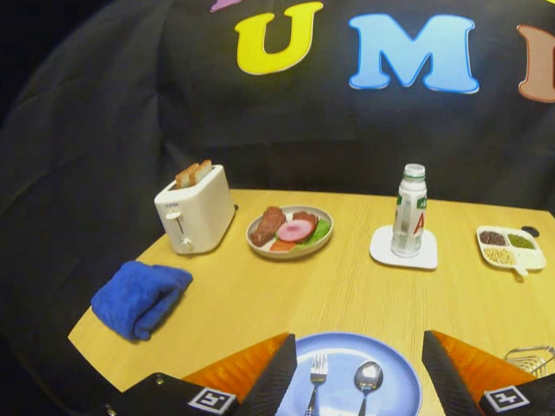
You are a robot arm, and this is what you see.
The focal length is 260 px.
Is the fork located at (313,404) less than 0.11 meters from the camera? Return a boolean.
false
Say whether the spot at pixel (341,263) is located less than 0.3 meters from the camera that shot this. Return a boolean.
false
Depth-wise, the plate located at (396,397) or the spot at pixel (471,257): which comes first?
the plate located at (396,397)
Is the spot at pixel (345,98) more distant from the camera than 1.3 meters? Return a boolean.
false
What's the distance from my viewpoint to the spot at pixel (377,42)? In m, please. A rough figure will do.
0.53 meters
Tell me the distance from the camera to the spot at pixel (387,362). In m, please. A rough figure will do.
0.24 meters
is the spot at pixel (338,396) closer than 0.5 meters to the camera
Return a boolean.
true
